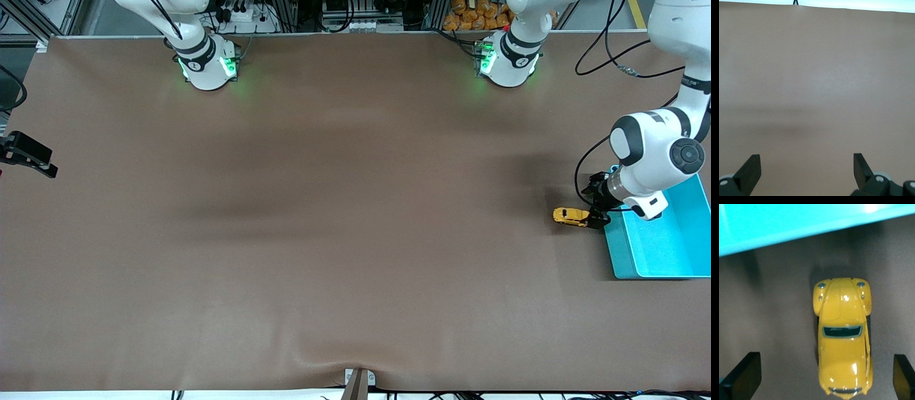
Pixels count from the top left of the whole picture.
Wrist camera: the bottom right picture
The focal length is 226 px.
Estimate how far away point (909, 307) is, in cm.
20.0
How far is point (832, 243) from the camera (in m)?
0.193
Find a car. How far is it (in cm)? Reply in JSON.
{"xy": [843, 334], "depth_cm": 17.2}
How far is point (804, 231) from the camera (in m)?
0.150
